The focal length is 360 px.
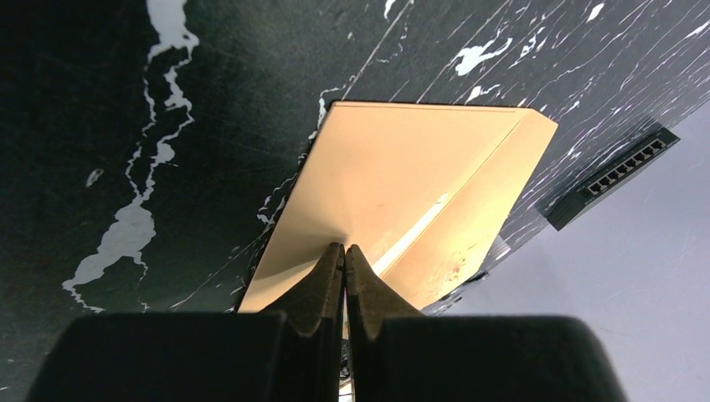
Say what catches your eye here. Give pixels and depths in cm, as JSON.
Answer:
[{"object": "envelope", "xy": [402, 176], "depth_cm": 13.0}]

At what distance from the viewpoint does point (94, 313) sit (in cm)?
9.3

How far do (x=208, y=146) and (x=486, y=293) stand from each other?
31.87 inches

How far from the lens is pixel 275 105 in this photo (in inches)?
2.85

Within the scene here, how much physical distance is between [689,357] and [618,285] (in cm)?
13.9

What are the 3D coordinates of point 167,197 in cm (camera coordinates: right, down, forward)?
(-3.8, -0.2, 7.6)

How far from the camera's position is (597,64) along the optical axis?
0.155 meters

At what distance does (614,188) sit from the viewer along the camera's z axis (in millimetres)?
489

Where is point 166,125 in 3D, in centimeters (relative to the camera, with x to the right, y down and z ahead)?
(-3.1, -1.4, 6.2)

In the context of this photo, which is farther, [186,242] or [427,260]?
[427,260]

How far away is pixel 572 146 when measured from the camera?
0.842 feet

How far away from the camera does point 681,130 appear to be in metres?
0.566

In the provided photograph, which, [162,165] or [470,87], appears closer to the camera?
[162,165]

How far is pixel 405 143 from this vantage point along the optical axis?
0.113 metres

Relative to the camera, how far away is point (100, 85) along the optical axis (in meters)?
0.051

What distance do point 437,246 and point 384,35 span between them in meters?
0.152

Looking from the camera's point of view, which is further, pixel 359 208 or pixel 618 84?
pixel 618 84

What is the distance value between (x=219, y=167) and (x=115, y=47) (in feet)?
0.106
